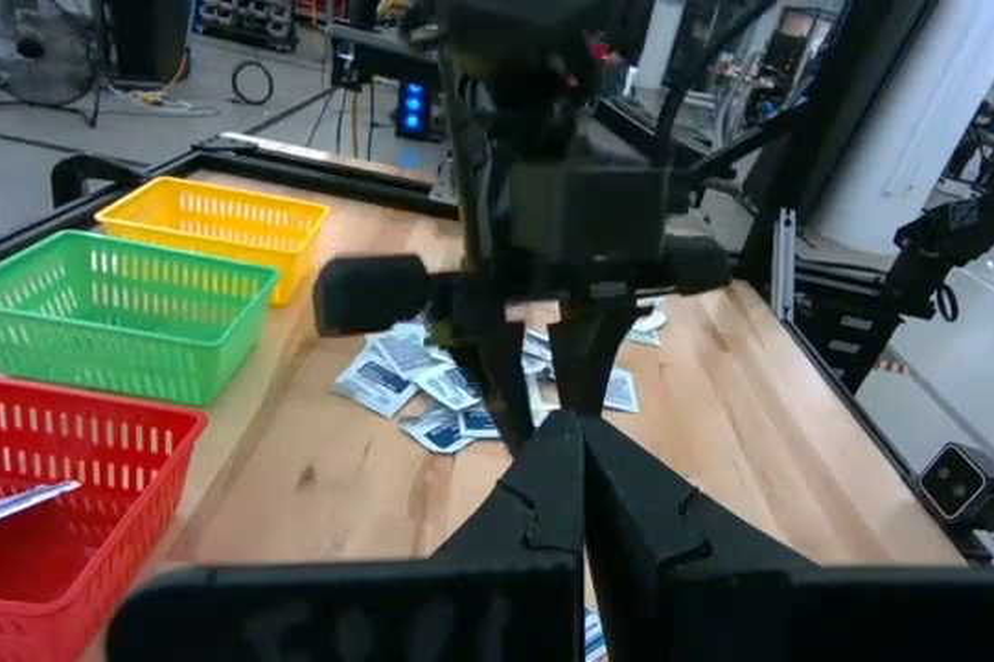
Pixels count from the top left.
Prompt: From the tips of the fingers, how far is it to the red basket located at (37, 572)?
Response: 11.2 inches.

